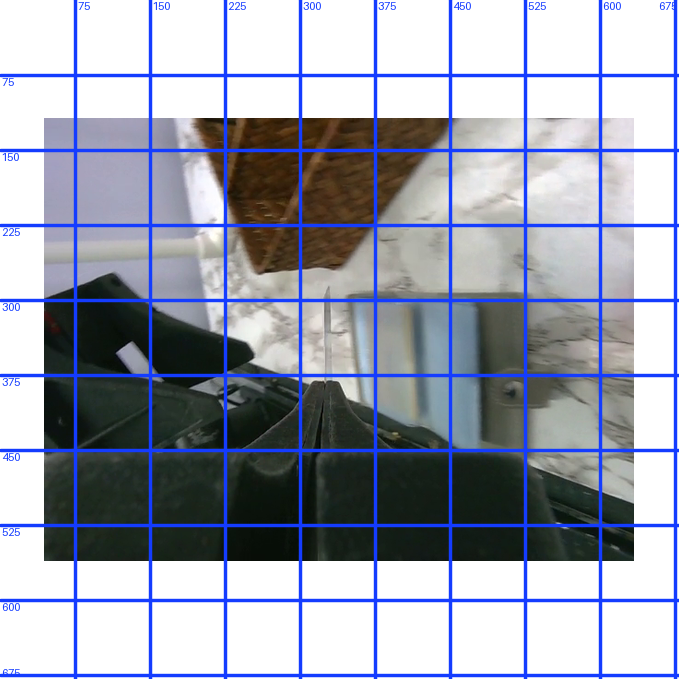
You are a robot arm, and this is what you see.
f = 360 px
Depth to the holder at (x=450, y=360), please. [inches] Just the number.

8.9

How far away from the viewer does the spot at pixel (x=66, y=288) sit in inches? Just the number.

24.2

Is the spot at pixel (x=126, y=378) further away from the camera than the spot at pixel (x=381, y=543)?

Yes

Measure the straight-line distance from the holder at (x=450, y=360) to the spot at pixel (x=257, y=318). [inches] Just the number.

13.7

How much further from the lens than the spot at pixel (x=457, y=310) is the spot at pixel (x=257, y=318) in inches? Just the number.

11.9

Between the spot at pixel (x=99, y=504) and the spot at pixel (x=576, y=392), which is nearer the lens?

spot at pixel (x=99, y=504)

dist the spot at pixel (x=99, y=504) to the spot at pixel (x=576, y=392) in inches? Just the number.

8.5

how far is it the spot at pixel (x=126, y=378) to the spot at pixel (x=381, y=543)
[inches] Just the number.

7.8

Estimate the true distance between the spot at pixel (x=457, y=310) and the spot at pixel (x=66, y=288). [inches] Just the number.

26.6

